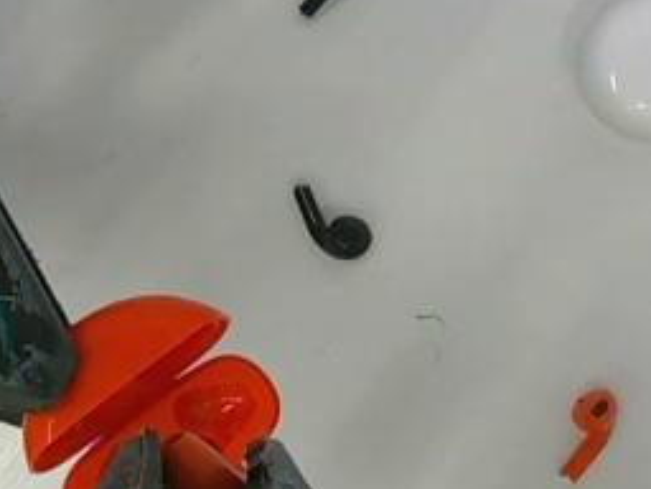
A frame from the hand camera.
Between pixel <26, 345> and pixel <97, 98>, the one lying at greater depth is pixel <97, 98>.
The distance between the lens and pixel <448, 345> is 34 cm.
Out of pixel <484, 268> and pixel <202, 408>, the one further from the camera is pixel <484, 268>.
From pixel <57, 110> to pixel <202, 408> it is 20 cm.
